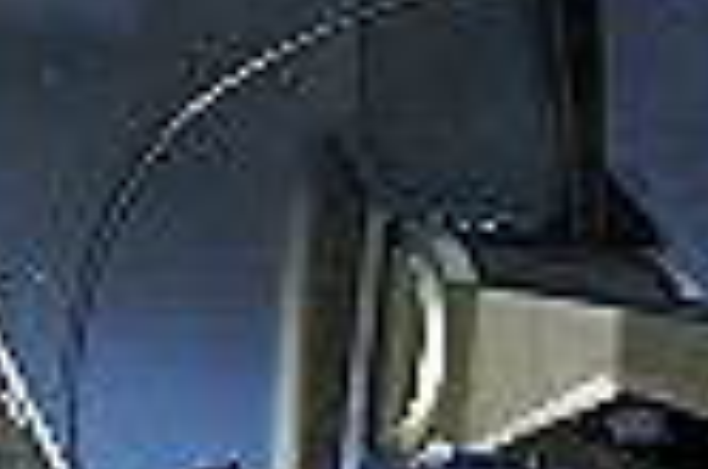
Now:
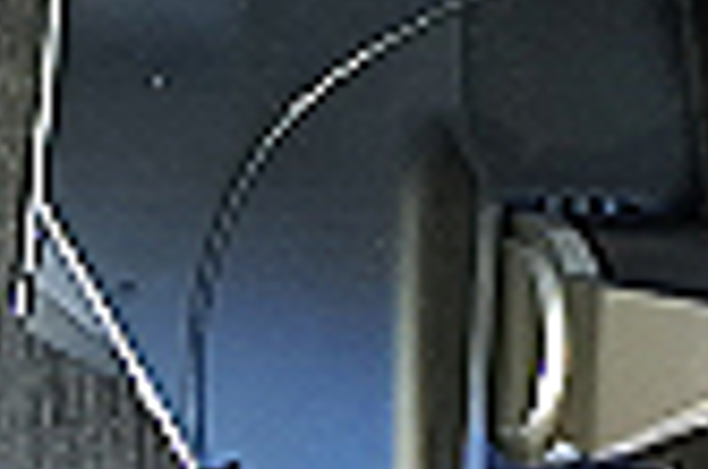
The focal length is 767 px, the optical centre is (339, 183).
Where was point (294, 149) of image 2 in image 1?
[188, 148]
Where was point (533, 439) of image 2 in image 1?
[409, 438]
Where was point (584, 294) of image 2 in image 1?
[464, 302]
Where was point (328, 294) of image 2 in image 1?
[214, 296]
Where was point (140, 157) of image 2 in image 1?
[27, 148]
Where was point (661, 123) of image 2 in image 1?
[536, 151]
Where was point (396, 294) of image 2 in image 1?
[282, 298]
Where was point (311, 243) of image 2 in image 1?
[199, 244]
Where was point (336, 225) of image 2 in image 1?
[226, 228]
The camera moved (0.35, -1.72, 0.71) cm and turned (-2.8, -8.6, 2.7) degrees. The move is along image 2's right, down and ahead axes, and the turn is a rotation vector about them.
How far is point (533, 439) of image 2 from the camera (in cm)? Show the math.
Same point in image 1: (409, 438)
Lens distortion: small
Corrected for the turn = (409, 438) rotated by (2.8, 8.6, -2.7) degrees = (537, 397)
Parallax in y = 397 - 439 = -42 px
Pixels from centre = 397 - 183 = 214 px
Depth = (focal length * move down - pixels from centre * move ahead) / parallax = (767 * (-1.72) - 214 * 0.71) / (-42) = (-1319.24 - 151.94) / (-42) = -1471.18 / (-42) = 35.0 cm
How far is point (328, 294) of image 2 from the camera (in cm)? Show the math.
Same point in image 1: (214, 296)
Lens distortion: small
Corrected for the turn = (214, 296) rotated by (2.8, 8.6, -2.7) degrees = (335, 260)
Parallax in y = 260 - 294 = -34 px
Pixels from centre = 260 - 183 = 77 px
Depth = (focal length * move down - pixels from centre * move ahead) / parallax = (767 * (-1.72) - 77 * 0.71) / (-34) = (-1319.24 - 54.67) / (-34) = -1373.91 / (-34) = 40.4 cm
